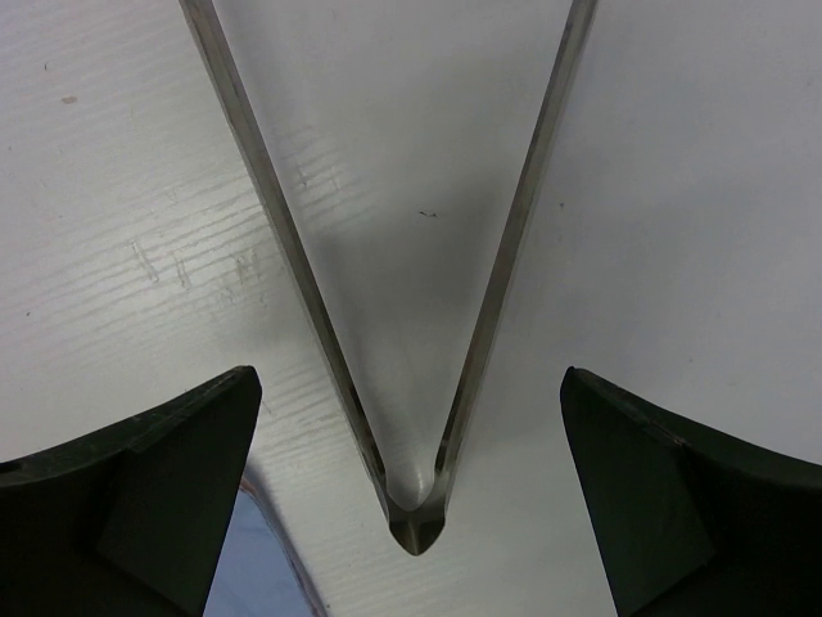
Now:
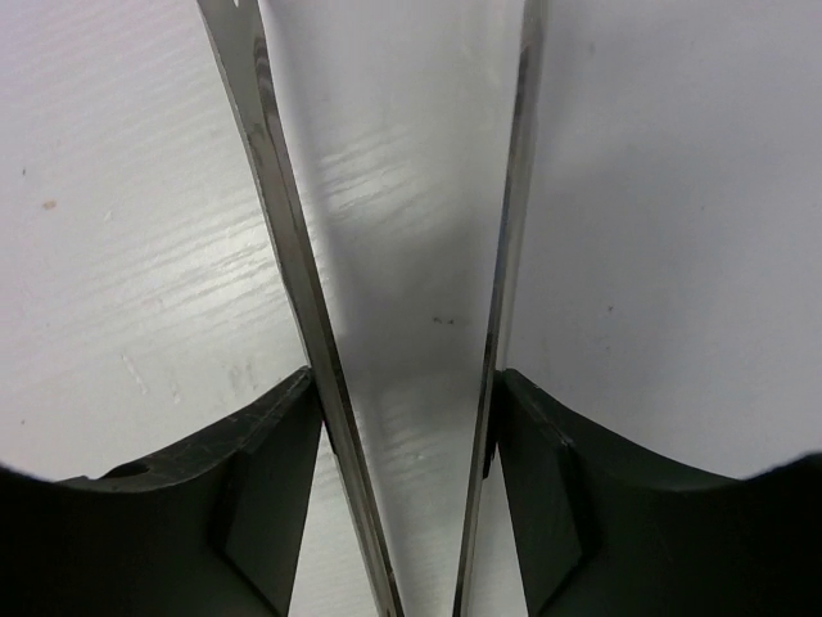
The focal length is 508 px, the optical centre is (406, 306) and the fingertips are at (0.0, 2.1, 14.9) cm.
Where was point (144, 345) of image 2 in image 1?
[155, 235]
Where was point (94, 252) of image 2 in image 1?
[112, 146]
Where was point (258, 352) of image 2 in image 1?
[263, 242]
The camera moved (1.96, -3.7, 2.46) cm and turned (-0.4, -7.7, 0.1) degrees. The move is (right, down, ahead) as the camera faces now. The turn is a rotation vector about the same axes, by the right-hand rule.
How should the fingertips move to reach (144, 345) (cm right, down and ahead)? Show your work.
Same point in image 1: (155, 235)
Lens distortion: small
Corrected for the turn = (155, 235) rotated by (0.4, 7.7, -0.1) degrees = (235, 236)
Disparity in y = 236 - 345 = -109 px
Pixels from centre = 236 - 306 = -70 px
Depth = (focal length · move down - pixels from centre · move ahead) / disparity = (508 · (-3.7) - (-70) · 2.46) / (-109) = (-1879.6 - (-172.2)) / (-109) = -1707.4 / (-109) = 15.7 cm
Right of the camera = (x - centre x) · depth / focal length = (144 - 406) · 15.7 / 508 = -8.1 cm
Down from the camera = (y - centre y) · depth / focal length = (345 - 306) · 15.7 / 508 = 1.2 cm
Offset = (right, down, depth) - fingertips = (-8.1, 1.2, 15.7) - (0.0, 2.1, 14.9) = (-8.1, -0.9, 0.8) cm
If I closed now, would that point be between the fingertips? no
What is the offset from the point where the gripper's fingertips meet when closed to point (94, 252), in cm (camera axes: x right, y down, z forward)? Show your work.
Same point in image 1: (112, 146)
Lens distortion: small
Corrected for the turn = (112, 146) rotated by (0.4, 7.7, -0.1) degrees = (196, 153)
Disparity in x = 196 - 94 = 102 px
Pixels from centre = 196 - 406 = -210 px
Depth = (focal length · move right - pixels from centre · move ahead) / disparity = (508 · 1.96 - (-210) · 2.46) / 102 = (995.68 - (-516.6)) / 102 = 1512.28 / 102 = 14.8 cm
Right of the camera = (x - centre x) · depth / focal length = (94 - 406) · 14.8 / 508 = -9.1 cm
Down from the camera = (y - centre y) · depth / focal length = (252 - 306) · 14.8 / 508 = -1.6 cm
Offset = (right, down, depth) - fingertips = (-9.1, -1.6, 14.8) - (0.0, 2.1, 14.9) = (-9.1, -3.7, -0.1) cm
If I closed now, would that point be between the fingertips? no
